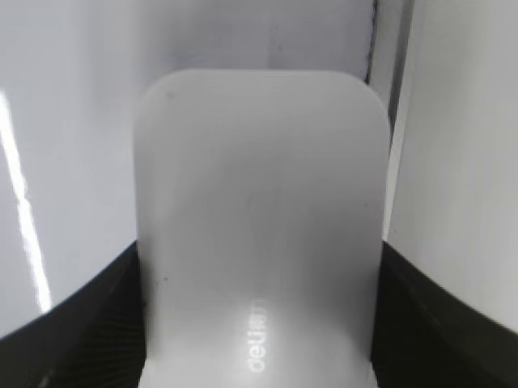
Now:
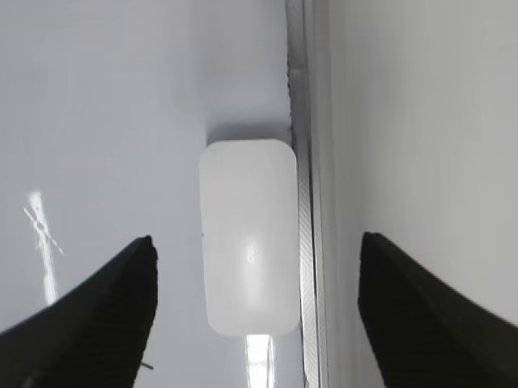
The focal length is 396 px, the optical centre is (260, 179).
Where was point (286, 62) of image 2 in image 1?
out of view
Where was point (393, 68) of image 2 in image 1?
out of view
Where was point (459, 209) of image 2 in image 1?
out of view
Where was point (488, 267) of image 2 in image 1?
out of view
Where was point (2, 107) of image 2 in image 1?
out of view
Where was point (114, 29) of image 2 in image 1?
out of view
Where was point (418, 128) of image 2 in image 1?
out of view
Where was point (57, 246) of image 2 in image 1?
out of view
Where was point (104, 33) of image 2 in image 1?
out of view
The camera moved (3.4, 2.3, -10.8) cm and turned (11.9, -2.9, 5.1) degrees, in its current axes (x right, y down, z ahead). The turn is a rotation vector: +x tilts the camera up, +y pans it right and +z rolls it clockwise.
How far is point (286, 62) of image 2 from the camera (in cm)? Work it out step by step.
Same point in image 1: out of view, so can't triangulate
Depth ≈ 26.1 cm
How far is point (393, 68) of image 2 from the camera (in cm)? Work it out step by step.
Same point in image 1: out of view, so can't triangulate
Depth ≈ 26.9 cm
